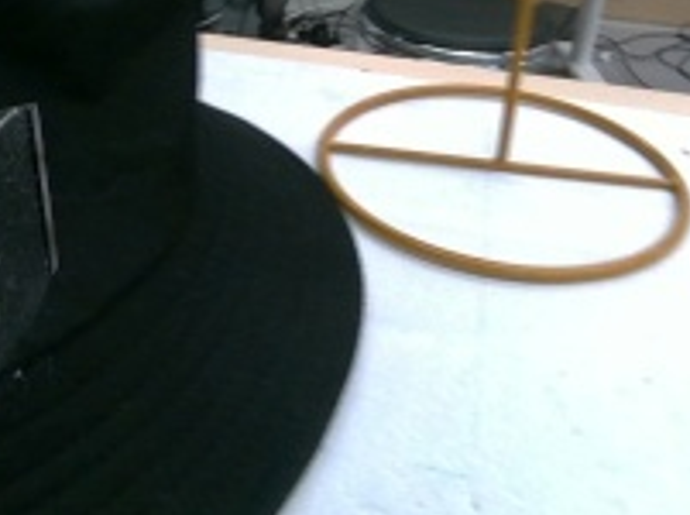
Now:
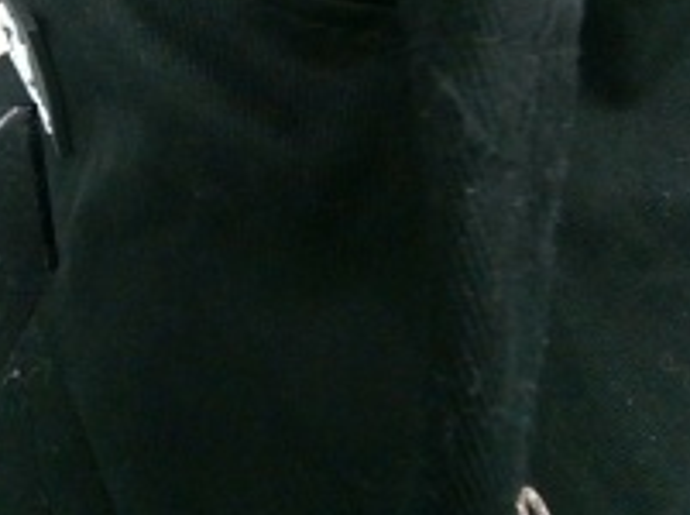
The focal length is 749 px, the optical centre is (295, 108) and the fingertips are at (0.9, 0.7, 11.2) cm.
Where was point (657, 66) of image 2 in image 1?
[103, 76]
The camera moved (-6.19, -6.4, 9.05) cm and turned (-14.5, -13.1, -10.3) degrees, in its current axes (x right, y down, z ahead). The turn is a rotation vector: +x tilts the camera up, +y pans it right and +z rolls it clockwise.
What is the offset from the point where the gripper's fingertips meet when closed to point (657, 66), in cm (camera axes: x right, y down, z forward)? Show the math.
In image 1: (103, 76)
Lens distortion: small
With the camera's turn undone = (103, 76) rotated by (14.5, 13.1, 10.3) degrees = (300, -136)
Parallax in x = 300 - 657 = -357 px
Pixels from centre = 300 - 295 = 5 px
Depth = (focal length · move right - pixels from centre · move ahead) / parallax = (749 · (-6.19) - 5 · 9.05) / (-357) = (-4636.31 - 45.25) / (-357) = -4681.56 / (-357) = 13.1 cm
Right of the camera = (x - centre x) · depth / focal length = (657 - 295) · 13.1 / 749 = 6.3 cm
Down from the camera = (y - centre y) · depth / focal length = (66 - 108) · 13.1 / 749 = -0.7 cm
From the fingertips = (right, down, depth) - fingertips = (6.3, -0.7, 13.1) - (0.9, 0.7, 11.2) = (5.4, -1.4, 1.9) cm
If I closed now, would that point be between the fingertips? no
